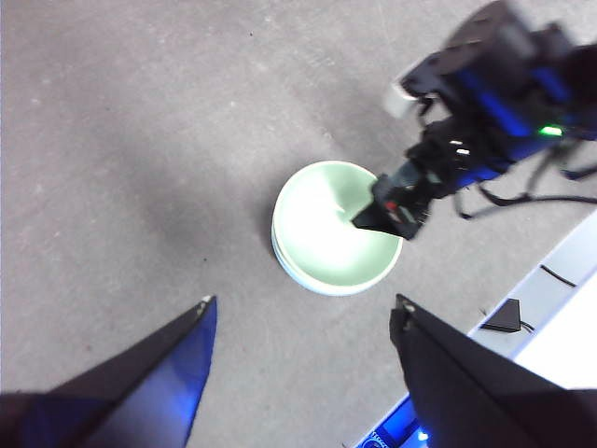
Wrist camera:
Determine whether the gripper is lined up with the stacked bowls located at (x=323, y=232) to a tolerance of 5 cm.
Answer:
No.
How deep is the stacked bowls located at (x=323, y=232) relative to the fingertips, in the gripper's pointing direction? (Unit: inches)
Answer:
14.0 in.
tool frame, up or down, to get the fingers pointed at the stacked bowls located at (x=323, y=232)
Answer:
Down.
